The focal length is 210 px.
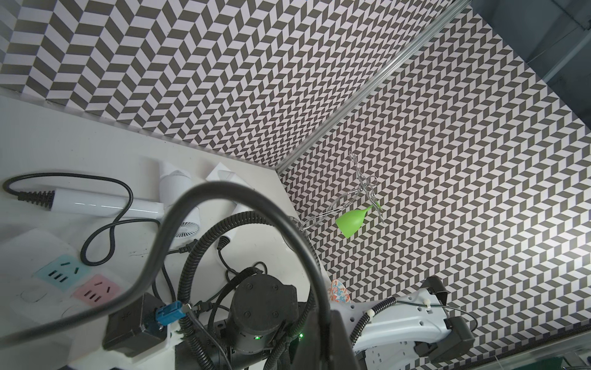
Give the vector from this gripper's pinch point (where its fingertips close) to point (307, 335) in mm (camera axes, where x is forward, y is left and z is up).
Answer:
(-21, 2, 4)

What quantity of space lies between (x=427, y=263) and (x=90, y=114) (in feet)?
3.358

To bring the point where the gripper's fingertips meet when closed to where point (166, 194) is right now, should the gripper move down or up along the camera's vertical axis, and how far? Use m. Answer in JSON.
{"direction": "up", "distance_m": 0.056}

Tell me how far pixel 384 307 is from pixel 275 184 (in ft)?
2.450

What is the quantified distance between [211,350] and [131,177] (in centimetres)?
39.1

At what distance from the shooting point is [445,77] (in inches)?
29.41

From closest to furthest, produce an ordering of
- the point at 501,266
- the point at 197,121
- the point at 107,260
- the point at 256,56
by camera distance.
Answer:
the point at 107,260 → the point at 256,56 → the point at 197,121 → the point at 501,266

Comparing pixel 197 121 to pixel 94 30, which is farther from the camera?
pixel 197 121

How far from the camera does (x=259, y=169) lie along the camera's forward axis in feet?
2.994

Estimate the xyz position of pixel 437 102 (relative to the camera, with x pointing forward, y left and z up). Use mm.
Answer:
(757, -459, 327)

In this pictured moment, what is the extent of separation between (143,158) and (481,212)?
3.235 ft

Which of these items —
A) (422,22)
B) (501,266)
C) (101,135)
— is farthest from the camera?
(422,22)

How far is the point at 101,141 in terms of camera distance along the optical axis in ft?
1.370

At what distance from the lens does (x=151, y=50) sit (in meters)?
0.407

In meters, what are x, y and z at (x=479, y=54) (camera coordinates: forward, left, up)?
(0.705, -0.567, 0.462)

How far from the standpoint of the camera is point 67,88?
38.2 cm

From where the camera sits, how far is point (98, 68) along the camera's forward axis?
1.261 ft

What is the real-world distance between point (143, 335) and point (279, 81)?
65.4 cm

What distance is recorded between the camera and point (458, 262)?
2.355 ft

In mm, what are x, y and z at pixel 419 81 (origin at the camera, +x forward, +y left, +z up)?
(785, -408, 415)

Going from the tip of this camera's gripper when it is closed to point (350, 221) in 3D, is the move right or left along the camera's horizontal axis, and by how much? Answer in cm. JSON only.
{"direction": "right", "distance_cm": 15.0}

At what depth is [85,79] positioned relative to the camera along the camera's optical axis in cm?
38.6

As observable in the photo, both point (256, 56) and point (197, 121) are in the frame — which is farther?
point (197, 121)

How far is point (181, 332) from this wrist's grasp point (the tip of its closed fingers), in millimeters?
167

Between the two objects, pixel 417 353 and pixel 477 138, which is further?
pixel 477 138

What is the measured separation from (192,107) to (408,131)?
2.411 feet

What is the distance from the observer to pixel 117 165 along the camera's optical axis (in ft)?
1.372
